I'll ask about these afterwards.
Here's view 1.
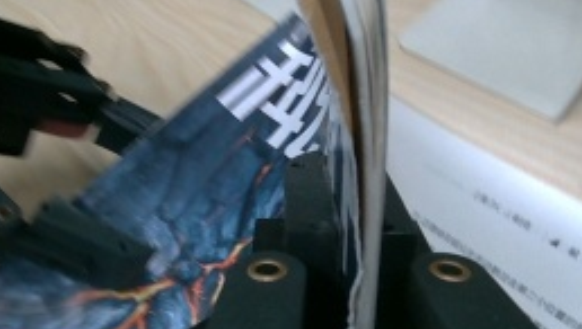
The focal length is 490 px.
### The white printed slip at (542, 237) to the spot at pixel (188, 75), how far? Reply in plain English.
The white printed slip at (542, 237) and the spot at pixel (188, 75) sit about 183 millimeters from each other.

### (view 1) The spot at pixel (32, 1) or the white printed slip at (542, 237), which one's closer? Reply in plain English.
Looking at the white printed slip at (542, 237) and the spot at pixel (32, 1), what sits nearer the lens is the white printed slip at (542, 237).

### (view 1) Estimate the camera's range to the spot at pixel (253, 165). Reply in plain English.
Looking through the camera, the spot at pixel (253, 165) is about 202 millimeters away.

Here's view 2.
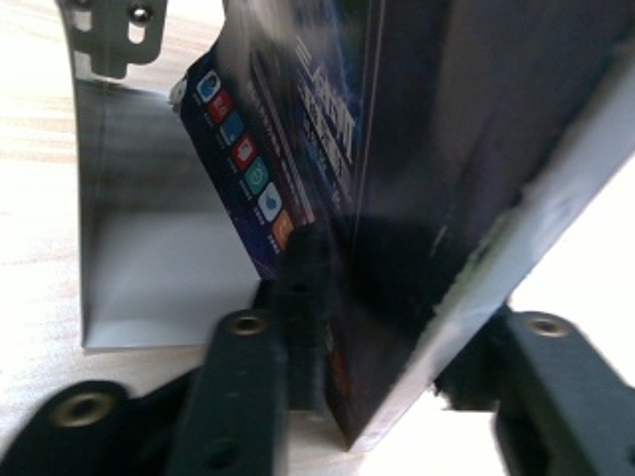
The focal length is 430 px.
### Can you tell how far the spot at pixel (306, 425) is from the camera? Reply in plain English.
The camera depth at the spot at pixel (306, 425) is 148 millimeters.

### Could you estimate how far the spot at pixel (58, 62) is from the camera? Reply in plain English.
The range from the camera to the spot at pixel (58, 62) is 212 millimeters.

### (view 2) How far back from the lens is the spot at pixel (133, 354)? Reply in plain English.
The distance from the camera to the spot at pixel (133, 354) is 144 millimeters.

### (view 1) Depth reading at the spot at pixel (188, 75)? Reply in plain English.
The distance from the camera to the spot at pixel (188, 75) is 259 millimeters.

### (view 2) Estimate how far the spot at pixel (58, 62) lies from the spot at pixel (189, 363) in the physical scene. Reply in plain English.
Taking depth into account, the spot at pixel (189, 363) and the spot at pixel (58, 62) are 165 millimeters apart.

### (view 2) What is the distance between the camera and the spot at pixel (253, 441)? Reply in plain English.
As far as I can tell, the spot at pixel (253, 441) is 50 millimeters from the camera.

